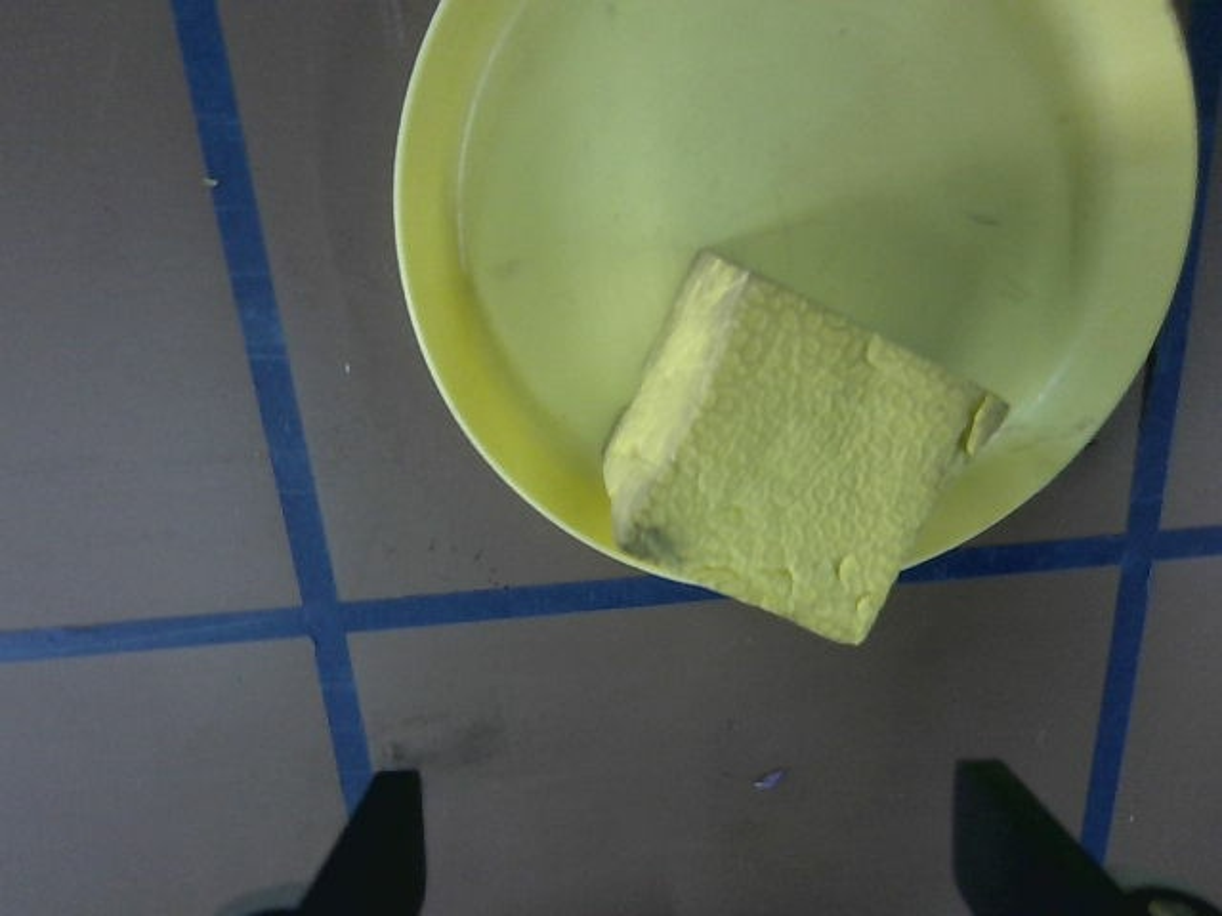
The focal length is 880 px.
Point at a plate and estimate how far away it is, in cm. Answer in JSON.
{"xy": [961, 172], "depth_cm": 21.5}
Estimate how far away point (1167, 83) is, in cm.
19.9
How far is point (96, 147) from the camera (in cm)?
20.3
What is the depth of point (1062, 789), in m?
0.287
